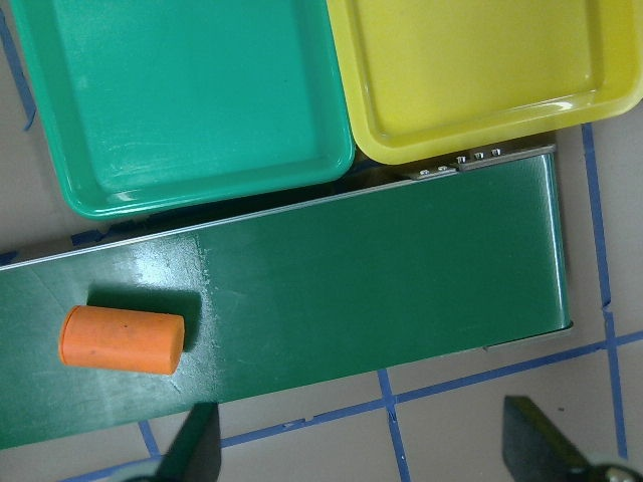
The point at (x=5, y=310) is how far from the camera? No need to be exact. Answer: 369 millimeters.
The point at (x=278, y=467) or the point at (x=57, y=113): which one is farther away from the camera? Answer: The point at (x=278, y=467).
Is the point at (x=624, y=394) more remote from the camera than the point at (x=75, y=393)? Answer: Yep.
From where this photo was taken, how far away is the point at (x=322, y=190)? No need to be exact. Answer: 431 millimeters.
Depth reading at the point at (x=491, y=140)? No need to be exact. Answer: 401 millimeters.
